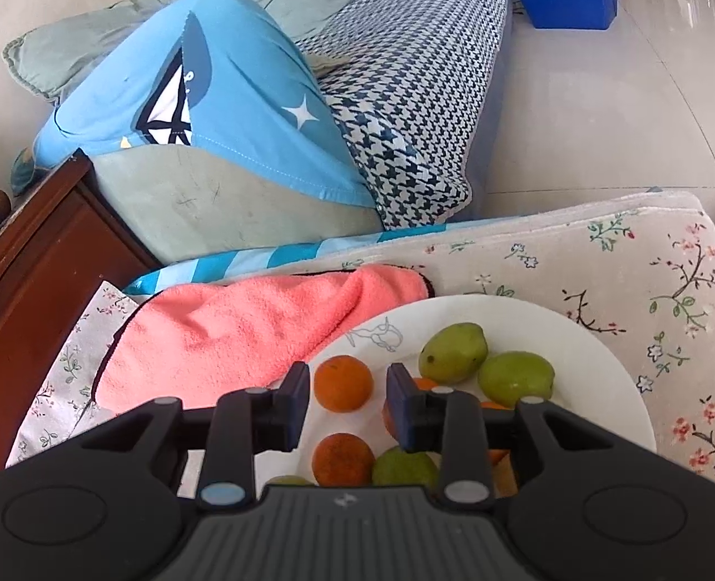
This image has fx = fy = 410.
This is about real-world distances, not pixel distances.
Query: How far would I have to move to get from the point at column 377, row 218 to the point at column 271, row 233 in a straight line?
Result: ~10.2 cm
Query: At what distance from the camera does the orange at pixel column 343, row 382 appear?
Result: It's about 20.6 cm away.
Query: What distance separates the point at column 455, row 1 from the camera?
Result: Somewhere near 70.6 cm.
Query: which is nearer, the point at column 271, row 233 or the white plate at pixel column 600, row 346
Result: Going with the white plate at pixel column 600, row 346.
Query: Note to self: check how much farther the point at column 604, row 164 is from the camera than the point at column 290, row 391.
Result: Close to 58.8 cm.
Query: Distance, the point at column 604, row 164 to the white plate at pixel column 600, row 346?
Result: Roughly 70.3 cm.
